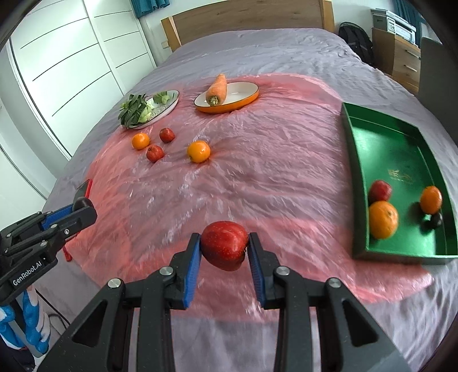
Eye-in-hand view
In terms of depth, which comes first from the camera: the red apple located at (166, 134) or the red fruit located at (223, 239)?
The red fruit
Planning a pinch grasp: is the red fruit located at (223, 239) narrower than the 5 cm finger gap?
Yes
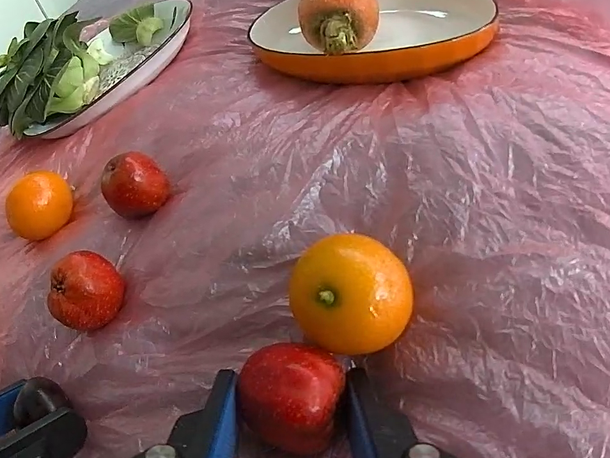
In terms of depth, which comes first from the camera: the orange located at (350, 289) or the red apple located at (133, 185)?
The orange
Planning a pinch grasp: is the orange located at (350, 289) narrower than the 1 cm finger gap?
No
